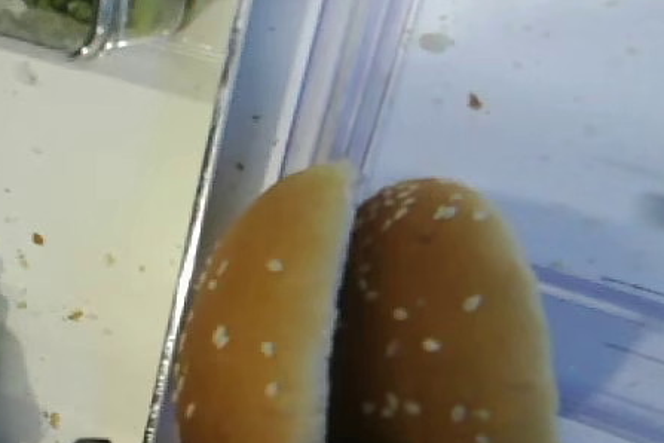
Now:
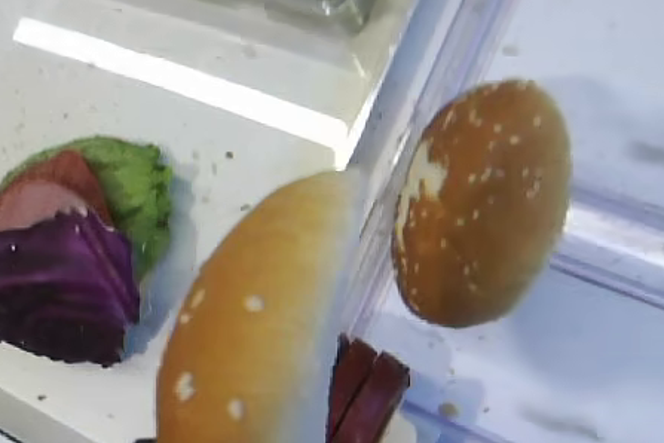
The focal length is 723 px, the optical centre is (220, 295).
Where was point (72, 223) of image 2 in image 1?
out of view
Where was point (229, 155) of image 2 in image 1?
[37, 239]
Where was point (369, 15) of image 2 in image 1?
[194, 1]
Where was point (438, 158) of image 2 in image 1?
hidden
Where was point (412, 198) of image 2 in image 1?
hidden
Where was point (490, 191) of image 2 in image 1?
out of view
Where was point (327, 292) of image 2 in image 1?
moved
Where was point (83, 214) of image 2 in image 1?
out of view
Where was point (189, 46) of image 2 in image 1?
out of view
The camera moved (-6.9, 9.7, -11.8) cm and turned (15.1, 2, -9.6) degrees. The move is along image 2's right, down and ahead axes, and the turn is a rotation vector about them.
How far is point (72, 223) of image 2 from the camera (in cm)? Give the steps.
Same point in image 1: out of view, so can't triangulate
Depth by eye ≈ 30.8 cm
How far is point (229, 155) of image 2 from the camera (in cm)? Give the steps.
Same point in image 1: (37, 239)
Lens distortion: small
With the camera's turn undone = (37, 239) rotated by (-15.1, -2, 9.6) degrees = (4, 398)
Parallax in y = 398 - 155 = 243 px
Pixels from centre = 398 - 295 = 103 px
Depth = (focal length · move down - pixels from centre · move ahead) / parallax = (723 · 9.7 - 103 · (-11.8)) / 243 = (7013.1 - (-1215.4)) / 243 = 8228.5 / 243 = 33.9 cm
